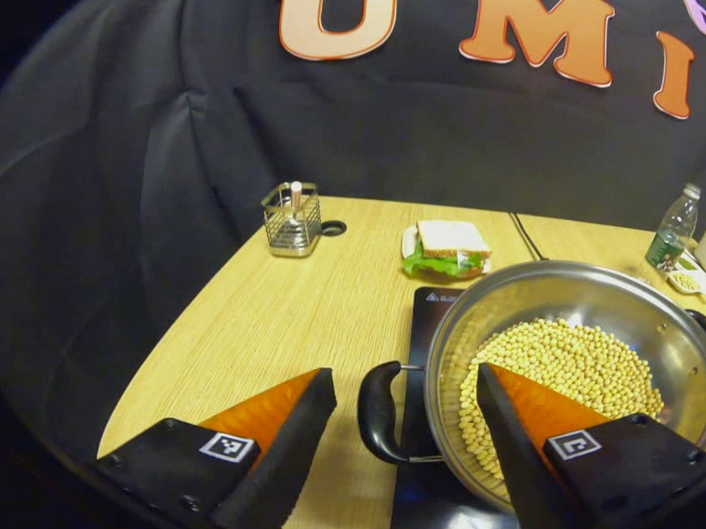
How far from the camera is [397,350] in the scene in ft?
1.092

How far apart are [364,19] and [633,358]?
0.758 meters

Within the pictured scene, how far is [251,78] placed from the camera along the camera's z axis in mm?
560

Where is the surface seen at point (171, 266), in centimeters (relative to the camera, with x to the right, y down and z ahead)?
(-43.9, 1.5, 62.2)

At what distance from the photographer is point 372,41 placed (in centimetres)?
44.4

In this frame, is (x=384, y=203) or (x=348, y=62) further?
(x=384, y=203)

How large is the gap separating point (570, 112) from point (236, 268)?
75.3cm

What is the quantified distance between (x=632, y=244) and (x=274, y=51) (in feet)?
3.349

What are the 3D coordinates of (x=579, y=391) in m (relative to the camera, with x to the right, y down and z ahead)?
(0.182, 0.130, 0.174)

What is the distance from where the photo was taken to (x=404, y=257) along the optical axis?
0.476 metres

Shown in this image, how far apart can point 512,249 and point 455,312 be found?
391 mm

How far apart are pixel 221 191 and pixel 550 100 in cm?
81.5

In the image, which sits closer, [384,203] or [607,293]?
[607,293]

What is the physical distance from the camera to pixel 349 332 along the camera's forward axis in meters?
0.362

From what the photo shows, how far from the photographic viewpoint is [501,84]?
1.445ft

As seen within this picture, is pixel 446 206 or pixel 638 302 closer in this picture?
pixel 638 302

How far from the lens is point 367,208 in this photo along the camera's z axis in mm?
665

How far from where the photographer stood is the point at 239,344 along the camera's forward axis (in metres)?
0.344

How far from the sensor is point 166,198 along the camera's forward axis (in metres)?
0.575

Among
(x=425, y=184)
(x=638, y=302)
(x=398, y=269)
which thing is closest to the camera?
(x=638, y=302)

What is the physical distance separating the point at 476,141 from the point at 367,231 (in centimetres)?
32.5

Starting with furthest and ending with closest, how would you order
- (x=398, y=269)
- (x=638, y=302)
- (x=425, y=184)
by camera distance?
(x=425, y=184) → (x=398, y=269) → (x=638, y=302)

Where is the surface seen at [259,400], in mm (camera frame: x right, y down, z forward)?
(-42, 66, 111)
